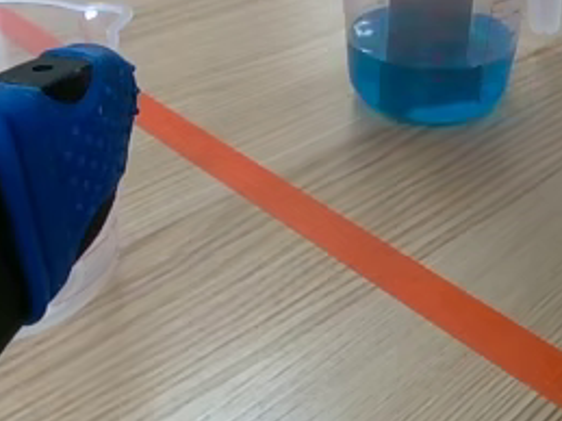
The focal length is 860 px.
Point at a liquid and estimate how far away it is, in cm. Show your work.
Location: (445, 70)
Endpoints: (350, 63), (509, 73)
Apparent size = √((509 − 350)² + (73 − 63)²) = 159 px
True size ≈ 7.2 cm
Depth = focal length × true size / apparent size = 860 × 7.2 / 159 = 38.9 cm
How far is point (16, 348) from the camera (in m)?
0.263
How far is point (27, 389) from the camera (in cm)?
25.0
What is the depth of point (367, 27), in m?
0.376
